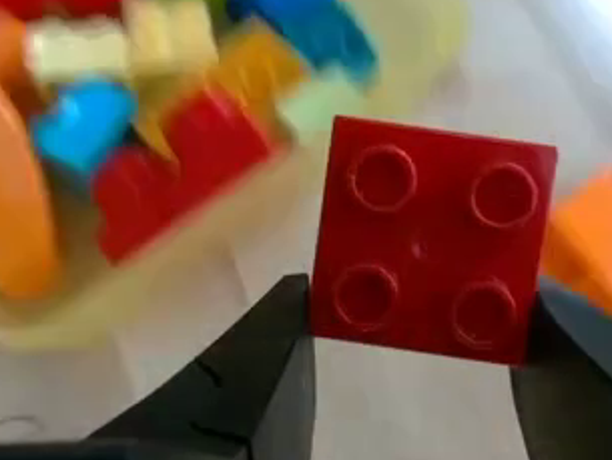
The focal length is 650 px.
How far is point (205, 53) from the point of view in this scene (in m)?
0.24

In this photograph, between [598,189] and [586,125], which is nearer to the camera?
[598,189]

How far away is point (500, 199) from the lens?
8.7 centimetres

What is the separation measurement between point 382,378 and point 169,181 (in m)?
0.10

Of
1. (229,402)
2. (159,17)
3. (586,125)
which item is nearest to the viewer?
(229,402)

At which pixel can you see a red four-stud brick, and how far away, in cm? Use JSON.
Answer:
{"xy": [434, 240], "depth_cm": 8.9}

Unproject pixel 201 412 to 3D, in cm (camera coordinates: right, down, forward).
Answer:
(-1.0, 1.7, 6.5)

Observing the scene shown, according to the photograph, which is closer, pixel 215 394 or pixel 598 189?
pixel 215 394

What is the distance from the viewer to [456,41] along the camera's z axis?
0.974 feet

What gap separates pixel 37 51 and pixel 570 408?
0.685 feet

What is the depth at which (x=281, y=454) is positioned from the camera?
0.247 ft

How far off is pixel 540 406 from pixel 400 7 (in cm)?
24.9

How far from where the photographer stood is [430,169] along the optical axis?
0.289 ft

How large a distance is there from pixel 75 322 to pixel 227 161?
0.234ft

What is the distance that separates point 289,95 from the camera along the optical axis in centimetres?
23.3

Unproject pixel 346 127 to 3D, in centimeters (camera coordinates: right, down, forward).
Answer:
(0.6, -1.4, 9.0)

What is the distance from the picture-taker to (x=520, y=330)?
0.09m

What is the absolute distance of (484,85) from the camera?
29.0cm
